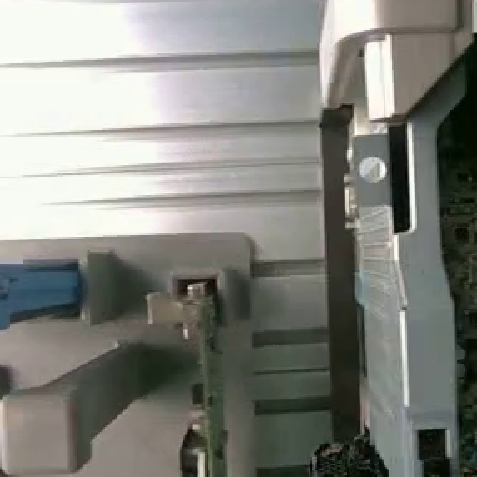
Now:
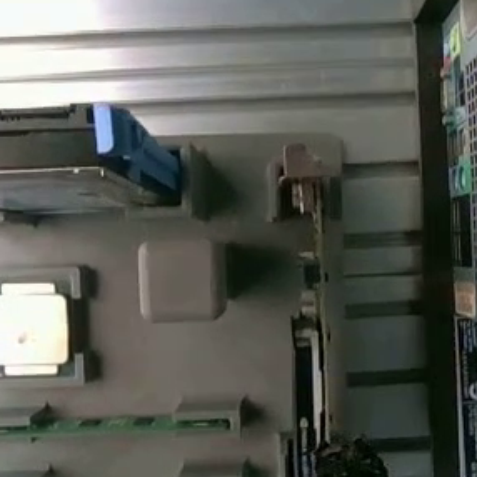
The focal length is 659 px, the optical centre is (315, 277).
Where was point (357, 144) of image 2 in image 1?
[267, 242]
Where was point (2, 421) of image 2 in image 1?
out of view
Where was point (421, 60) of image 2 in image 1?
[325, 163]
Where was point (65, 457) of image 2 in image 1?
out of view
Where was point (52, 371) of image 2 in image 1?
out of view
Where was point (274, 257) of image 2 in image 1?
[184, 356]
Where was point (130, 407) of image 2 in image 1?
out of view
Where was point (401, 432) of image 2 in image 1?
out of view
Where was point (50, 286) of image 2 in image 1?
out of view
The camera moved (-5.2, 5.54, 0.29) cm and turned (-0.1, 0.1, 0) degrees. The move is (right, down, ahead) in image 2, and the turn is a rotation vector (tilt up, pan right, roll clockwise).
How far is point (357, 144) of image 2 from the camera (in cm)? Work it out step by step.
Match in image 1: (267, 242)
Lens distortion: small
Corrected for the turn = (267, 242) rotated by (0.1, -0.1, 0) degrees = (266, 241)
Parallax in y = 241 − 144 = 97 px
Pixels from centre = 241 − 277 = -36 px
Depth = (focal length × move down − pixels from centre × move ahead) / parallax = (659 × 5.54 − (-36) × 0.29) / 97 = (3650.86 − (-10.44)) / 97 = 3661.3 / 97 = 37.7 cm
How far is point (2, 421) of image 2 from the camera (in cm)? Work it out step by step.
Match in image 1: out of view, so can't triangulate
Depth by eye ≈ 34.4 cm
